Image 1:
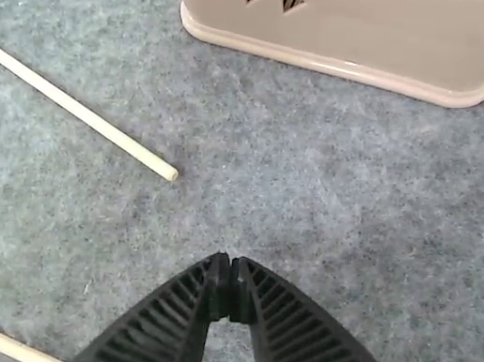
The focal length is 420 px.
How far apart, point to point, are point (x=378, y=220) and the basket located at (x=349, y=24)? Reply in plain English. Straight-line distance, point (x=378, y=220) to the basket located at (x=349, y=24): 7.5 centimetres.
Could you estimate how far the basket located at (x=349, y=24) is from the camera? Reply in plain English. The distance between the lens and the basket located at (x=349, y=24) is 16.1 centimetres.
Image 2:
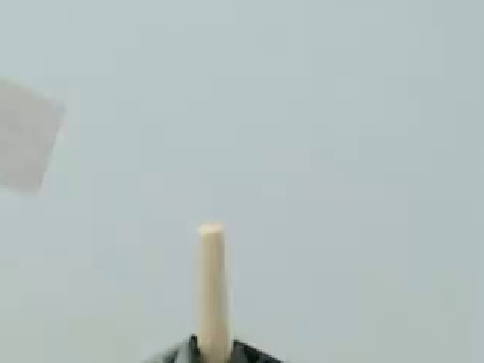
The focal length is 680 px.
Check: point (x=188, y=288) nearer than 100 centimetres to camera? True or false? true
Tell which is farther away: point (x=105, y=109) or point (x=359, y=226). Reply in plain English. Of the two, point (x=105, y=109) and point (x=359, y=226), the farther is point (x=359, y=226).
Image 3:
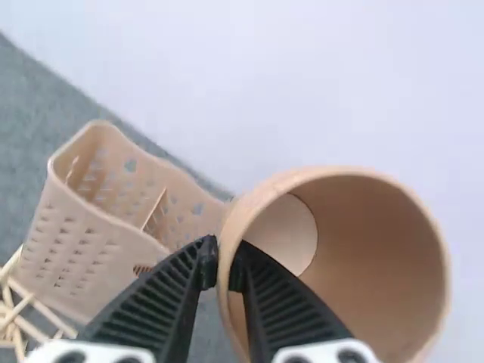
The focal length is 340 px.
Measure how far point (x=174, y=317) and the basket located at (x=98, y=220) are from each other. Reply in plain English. A string stretched from point (x=174, y=317) to the basket located at (x=98, y=220) would measure 16.3 centimetres.
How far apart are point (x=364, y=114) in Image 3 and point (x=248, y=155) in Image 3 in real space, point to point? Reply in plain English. Point (x=364, y=114) in Image 3 and point (x=248, y=155) in Image 3 are 17.9 centimetres apart.
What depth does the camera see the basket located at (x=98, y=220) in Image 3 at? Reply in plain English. The estimated depth of the basket located at (x=98, y=220) in Image 3 from the camera is 22.9 centimetres.
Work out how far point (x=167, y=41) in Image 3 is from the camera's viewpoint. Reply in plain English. Seen from the camera, point (x=167, y=41) in Image 3 lies at a depth of 44.3 centimetres.
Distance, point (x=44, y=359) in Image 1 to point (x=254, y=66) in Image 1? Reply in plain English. Between point (x=44, y=359) in Image 1 and point (x=254, y=66) in Image 1, the distance is 14.6 centimetres.
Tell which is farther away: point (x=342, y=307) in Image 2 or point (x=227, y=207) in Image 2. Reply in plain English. Comparing point (x=227, y=207) in Image 2 and point (x=342, y=307) in Image 2, the more distant object is point (x=342, y=307) in Image 2.
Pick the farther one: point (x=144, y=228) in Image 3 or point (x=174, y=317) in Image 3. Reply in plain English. Measured from the camera, the farther of point (x=144, y=228) in Image 3 and point (x=174, y=317) in Image 3 is point (x=144, y=228) in Image 3.
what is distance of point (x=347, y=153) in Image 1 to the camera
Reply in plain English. The estimated depth of point (x=347, y=153) in Image 1 from the camera is 17.2 centimetres.
